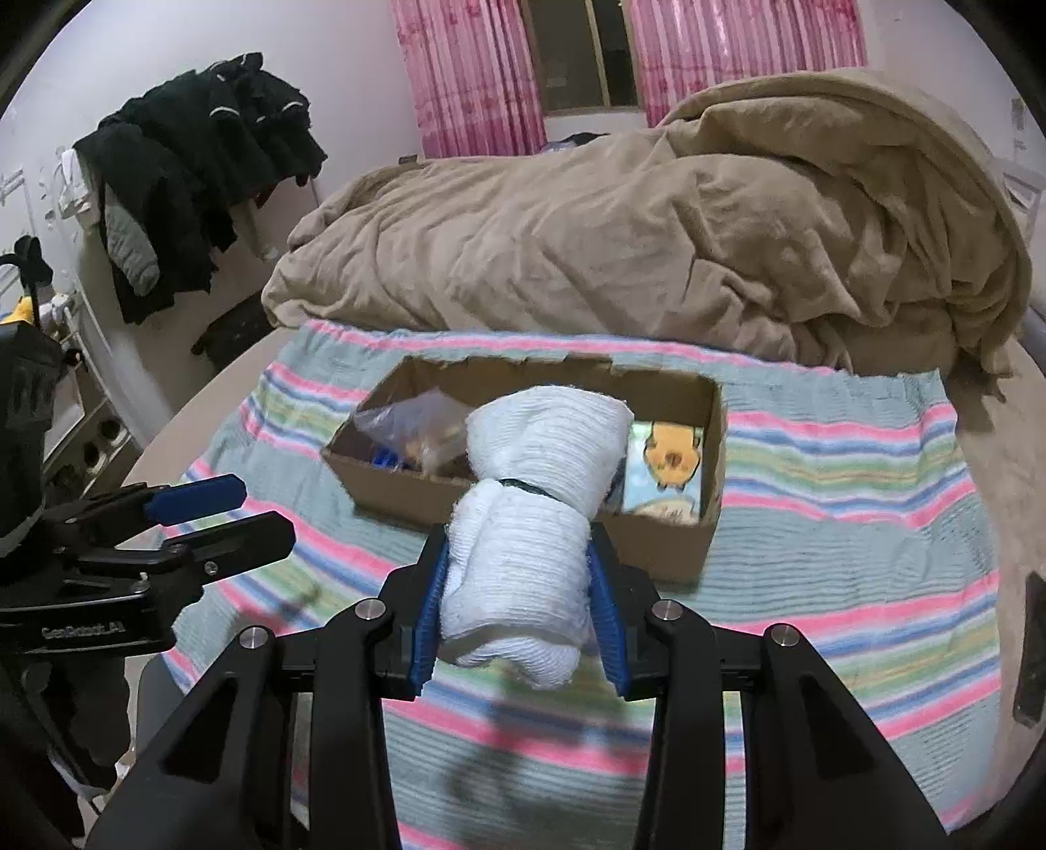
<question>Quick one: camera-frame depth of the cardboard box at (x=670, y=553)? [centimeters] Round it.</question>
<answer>19 centimeters or so.</answer>
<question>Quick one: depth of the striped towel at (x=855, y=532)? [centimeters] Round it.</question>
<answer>20 centimeters or so.</answer>
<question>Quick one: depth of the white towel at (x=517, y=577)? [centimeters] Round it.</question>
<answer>9 centimeters or so.</answer>
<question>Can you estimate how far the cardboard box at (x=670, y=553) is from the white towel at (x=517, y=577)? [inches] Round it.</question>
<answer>I'd say 5 inches.</answer>
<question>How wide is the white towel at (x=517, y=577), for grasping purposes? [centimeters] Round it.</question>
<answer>4 centimeters wide.</answer>
